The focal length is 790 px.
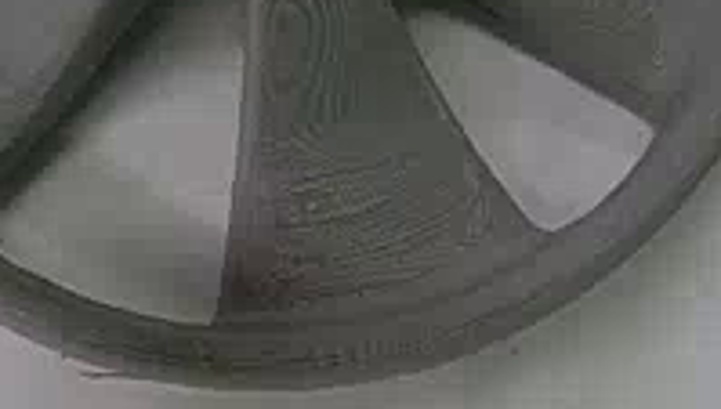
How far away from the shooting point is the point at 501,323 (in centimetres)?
20.2

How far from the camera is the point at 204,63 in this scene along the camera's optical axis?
9.68 inches

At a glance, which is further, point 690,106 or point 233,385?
point 690,106

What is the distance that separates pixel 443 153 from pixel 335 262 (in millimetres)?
44

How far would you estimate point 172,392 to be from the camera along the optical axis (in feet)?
0.755

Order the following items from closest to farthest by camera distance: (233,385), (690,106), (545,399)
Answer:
(233,385) < (690,106) < (545,399)

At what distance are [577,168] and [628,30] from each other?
0.043m

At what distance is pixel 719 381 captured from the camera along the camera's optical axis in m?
0.247

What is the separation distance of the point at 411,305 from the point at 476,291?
17 mm

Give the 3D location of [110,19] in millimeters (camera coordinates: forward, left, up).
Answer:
(225, 72, 53)

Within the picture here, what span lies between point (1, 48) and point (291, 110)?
0.083 meters

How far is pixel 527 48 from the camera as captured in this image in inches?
10.17

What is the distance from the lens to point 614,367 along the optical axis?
24.5 centimetres

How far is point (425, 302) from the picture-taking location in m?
0.205

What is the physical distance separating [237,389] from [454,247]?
0.073 meters

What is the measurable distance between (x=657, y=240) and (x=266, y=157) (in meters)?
0.128

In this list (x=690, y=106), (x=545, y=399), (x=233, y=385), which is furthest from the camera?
(x=545, y=399)

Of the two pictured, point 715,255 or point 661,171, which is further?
point 715,255

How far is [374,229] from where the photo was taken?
0.222 meters

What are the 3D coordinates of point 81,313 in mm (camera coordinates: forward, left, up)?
(188, 69, -27)

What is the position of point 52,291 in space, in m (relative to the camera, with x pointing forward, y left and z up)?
(0.190, 0.077, -0.022)

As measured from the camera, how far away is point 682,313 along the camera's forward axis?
250 mm
